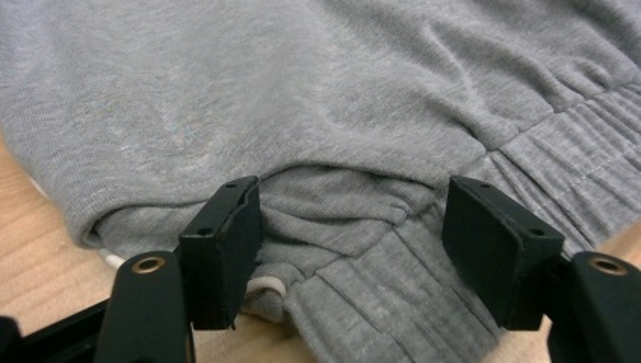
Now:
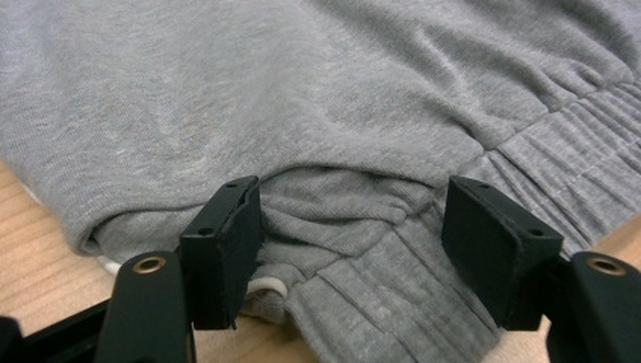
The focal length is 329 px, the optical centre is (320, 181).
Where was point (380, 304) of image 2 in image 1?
moved
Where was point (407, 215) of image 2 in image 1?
moved
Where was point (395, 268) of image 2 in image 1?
moved
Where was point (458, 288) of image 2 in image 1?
moved
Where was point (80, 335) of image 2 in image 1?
on the gripper
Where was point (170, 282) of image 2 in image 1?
on the gripper
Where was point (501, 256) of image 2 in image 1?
on the gripper
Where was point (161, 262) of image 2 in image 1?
on the gripper
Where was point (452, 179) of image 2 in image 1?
on the gripper
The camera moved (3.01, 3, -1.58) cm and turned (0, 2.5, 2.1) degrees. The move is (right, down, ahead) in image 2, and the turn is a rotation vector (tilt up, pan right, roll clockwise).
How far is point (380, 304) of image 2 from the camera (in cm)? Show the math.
Same point in image 1: it moved, so can't triangulate
Estimated depth: about 9.1 cm
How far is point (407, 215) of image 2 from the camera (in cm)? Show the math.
Same point in image 1: it moved, so can't triangulate
Estimated depth: about 10.4 cm
